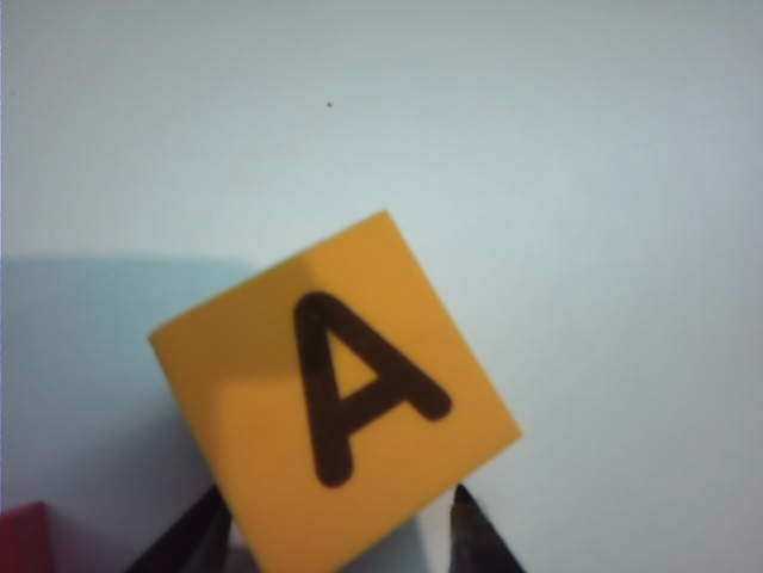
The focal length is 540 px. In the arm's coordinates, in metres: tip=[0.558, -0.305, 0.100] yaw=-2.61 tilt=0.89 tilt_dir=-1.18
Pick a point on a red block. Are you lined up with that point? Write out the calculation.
Red block: pixel (25, 540)
Where the gripper would land if it went straight down: (338, 505)
Offset right in the image ~ -0.062 m
Offset up in the image ~ -0.008 m
Image right, in the arm's axes = (cos(yaw), sin(yaw)) = (cos(-2.61), sin(-2.61)) = (-0.862, -0.507)
Image up, in the arm's axes = (-sin(yaw), cos(yaw)) = (0.507, -0.862)
Move = offset right * image right + offset up * image up = -0.062 * (-0.862, -0.507) + (-0.008) * (0.507, -0.862) = (0.049, 0.038) m
Target = tip + move = (0.558, -0.305) + (0.049, 0.038) = (0.607, -0.267) m
Length of the move = sqrt(0.049**2 + 0.038**2) = 0.062 m
Lined up (within 0.02 m)? 0.062 >= 0.02, so no
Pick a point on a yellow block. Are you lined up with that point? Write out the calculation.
Yellow block: pixel (332, 390)
Where the gripper would land if it went straight down: (338, 505)
Offset right in the image ~ -0.004 m
Offset up in the image ~ 0.017 m
Image right, in the arm's axes = (cos(yaw), sin(yaw)) = (cos(-2.61), sin(-2.61)) = (-0.862, -0.507)
Image up, in the arm's axes = (-sin(yaw), cos(yaw)) = (0.507, -0.862)
Move = offset right * image right + offset up * image up = -0.004 * (-0.862, -0.507) + 0.017 * (0.507, -0.862) = (0.012, -0.013) m
Target = tip + move = (0.558, -0.305) + (0.012, -0.013) = (0.570, -0.318) m
Length of the move = sqrt(0.012**2 + (-0.013)**2) = 0.018 m
Lined up (within 0.02 m)? 0.018 < 0.02, so yes
